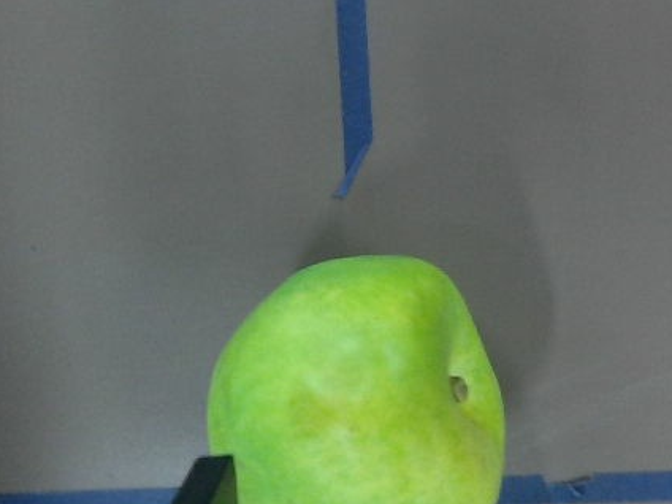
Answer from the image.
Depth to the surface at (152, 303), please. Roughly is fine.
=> 0.26 m
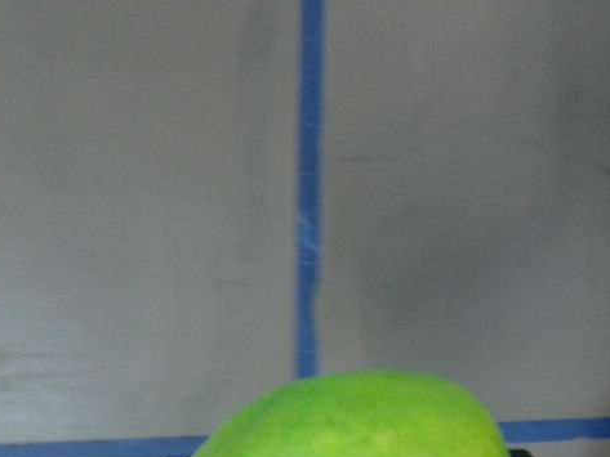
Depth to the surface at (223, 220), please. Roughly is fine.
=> 0.24 m
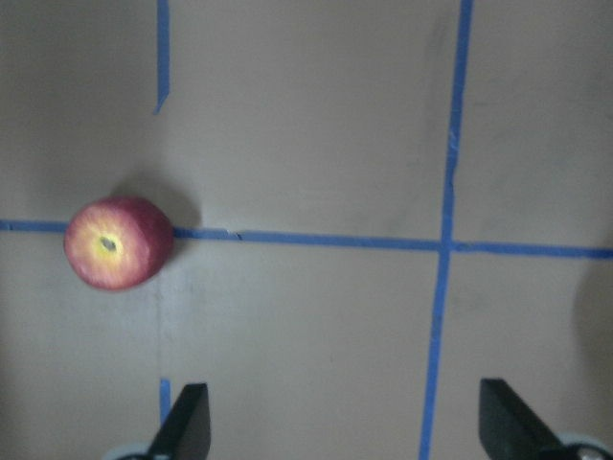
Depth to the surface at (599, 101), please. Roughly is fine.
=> 0.36 m
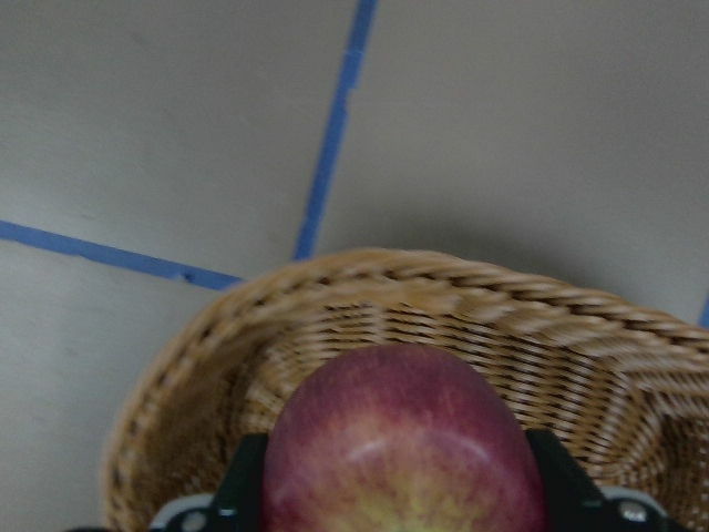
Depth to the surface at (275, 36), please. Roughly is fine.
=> 0.26 m
